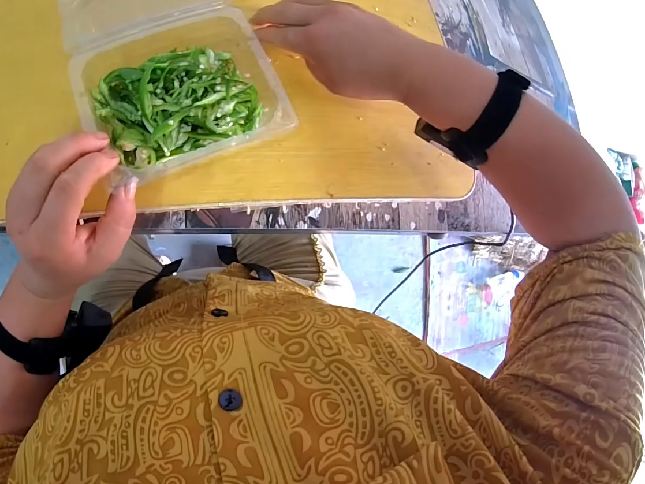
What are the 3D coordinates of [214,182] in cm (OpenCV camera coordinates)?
(-8.0, -4.5, 25.4)

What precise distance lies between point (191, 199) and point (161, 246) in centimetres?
75.5

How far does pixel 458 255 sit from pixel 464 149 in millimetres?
1196

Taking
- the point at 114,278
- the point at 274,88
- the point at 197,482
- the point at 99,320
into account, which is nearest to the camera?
the point at 197,482

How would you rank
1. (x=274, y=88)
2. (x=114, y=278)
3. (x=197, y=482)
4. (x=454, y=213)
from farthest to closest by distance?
(x=114, y=278)
(x=454, y=213)
(x=274, y=88)
(x=197, y=482)

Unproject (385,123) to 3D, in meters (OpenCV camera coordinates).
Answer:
(0.063, -0.110, 0.317)

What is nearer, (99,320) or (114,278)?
(99,320)

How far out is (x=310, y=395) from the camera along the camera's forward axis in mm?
178

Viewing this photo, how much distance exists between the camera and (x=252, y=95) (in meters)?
0.24

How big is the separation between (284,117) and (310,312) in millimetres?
131

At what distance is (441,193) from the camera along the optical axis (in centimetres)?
33.8

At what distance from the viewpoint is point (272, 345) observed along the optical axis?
201 mm

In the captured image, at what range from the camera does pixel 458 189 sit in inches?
13.70

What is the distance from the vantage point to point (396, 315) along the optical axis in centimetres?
119.7

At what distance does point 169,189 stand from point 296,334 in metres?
0.14

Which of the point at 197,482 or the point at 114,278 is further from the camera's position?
the point at 114,278

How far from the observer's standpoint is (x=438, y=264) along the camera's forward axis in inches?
50.87

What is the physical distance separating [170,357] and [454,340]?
54.45 inches

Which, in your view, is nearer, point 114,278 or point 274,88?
point 274,88

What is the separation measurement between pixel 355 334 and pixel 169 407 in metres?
0.12

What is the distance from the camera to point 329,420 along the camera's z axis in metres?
0.17

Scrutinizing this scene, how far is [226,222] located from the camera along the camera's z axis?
26.7cm

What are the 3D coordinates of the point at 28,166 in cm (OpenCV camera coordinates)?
(-16.2, -4.5, 14.5)
